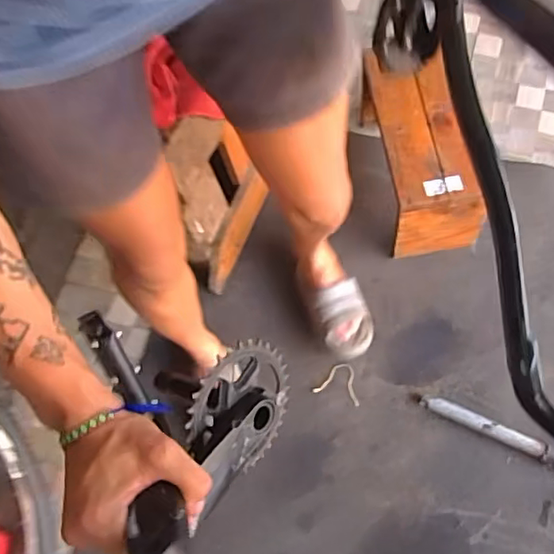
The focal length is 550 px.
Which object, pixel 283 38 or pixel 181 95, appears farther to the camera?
pixel 181 95

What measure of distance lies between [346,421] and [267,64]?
0.760 meters

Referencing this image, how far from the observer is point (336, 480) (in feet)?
3.555

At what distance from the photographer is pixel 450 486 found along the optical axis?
103.6 cm

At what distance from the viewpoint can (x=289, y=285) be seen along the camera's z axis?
1.318m

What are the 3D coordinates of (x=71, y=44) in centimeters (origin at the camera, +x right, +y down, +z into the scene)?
(-16.6, -18.7, 51.9)

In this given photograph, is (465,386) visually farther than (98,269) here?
No

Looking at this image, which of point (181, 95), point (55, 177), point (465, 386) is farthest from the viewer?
point (465, 386)

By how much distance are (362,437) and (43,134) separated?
81.6cm

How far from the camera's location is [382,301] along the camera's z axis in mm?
1250

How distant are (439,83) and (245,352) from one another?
91.7cm

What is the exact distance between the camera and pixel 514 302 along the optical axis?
44.8 cm

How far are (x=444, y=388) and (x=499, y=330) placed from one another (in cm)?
18.6

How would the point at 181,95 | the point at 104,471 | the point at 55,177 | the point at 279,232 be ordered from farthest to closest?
the point at 279,232, the point at 181,95, the point at 55,177, the point at 104,471

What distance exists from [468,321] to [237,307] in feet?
1.754

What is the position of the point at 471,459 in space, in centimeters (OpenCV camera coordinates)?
(40.3, 37.6, 105.1)

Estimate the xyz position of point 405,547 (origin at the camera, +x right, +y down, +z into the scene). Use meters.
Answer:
(0.257, 0.538, 1.005)

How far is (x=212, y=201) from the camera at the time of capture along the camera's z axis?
3.970ft

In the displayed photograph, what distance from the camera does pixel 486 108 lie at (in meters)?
1.498

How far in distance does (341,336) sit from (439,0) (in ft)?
2.534

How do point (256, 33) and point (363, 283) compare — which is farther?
point (363, 283)

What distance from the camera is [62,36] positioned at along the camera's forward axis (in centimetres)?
51.2

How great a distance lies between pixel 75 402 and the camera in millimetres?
407
